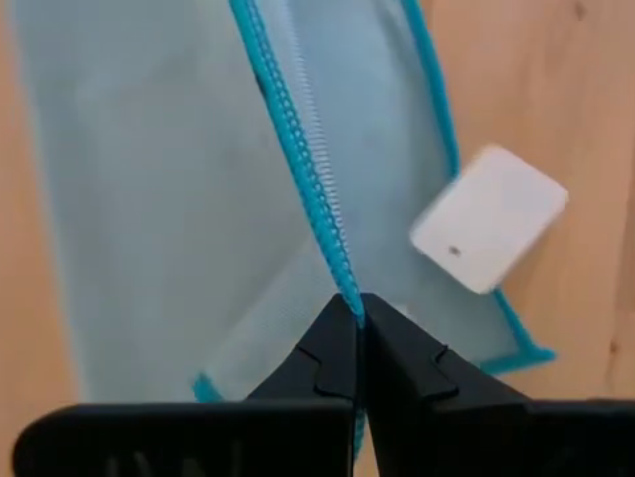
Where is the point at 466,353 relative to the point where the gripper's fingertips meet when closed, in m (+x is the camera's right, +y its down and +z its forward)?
(0.050, 0.025, 0.060)

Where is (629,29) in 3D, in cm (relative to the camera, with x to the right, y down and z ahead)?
(13.6, -9.1, 18.7)

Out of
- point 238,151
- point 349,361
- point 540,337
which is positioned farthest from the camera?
point 238,151

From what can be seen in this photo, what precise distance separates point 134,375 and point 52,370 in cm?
3.8

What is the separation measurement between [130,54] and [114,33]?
15 millimetres

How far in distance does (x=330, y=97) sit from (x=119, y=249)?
0.116 meters

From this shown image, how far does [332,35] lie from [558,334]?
16.2cm

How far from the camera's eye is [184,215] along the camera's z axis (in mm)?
189

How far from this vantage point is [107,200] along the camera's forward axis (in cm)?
19.4

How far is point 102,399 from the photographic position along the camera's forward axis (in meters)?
0.178

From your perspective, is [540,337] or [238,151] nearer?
[540,337]

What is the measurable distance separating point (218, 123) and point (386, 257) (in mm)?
97

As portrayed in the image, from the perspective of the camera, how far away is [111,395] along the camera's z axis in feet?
0.583

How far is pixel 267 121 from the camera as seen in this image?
19.4cm

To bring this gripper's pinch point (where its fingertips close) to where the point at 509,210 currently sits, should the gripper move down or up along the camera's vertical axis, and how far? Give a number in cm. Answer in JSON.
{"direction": "up", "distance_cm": 3.2}

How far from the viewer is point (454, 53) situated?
0.192m

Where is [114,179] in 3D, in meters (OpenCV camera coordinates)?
(-0.093, -0.027, 0.195)

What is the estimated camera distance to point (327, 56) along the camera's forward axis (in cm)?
19.8

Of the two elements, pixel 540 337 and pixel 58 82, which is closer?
pixel 540 337

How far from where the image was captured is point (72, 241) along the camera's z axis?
7.55 inches

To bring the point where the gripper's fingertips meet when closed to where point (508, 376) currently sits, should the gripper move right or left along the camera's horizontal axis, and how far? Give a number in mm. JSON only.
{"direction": "right", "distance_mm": 65}

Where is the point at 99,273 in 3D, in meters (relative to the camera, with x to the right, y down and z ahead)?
(-0.096, 0.016, 0.188)

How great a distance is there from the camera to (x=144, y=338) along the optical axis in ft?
0.594

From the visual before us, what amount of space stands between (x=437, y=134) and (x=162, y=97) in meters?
0.128

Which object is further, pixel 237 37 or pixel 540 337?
pixel 237 37

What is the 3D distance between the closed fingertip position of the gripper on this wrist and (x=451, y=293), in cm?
7.9

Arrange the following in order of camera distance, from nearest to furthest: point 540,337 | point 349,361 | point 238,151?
point 349,361 → point 540,337 → point 238,151
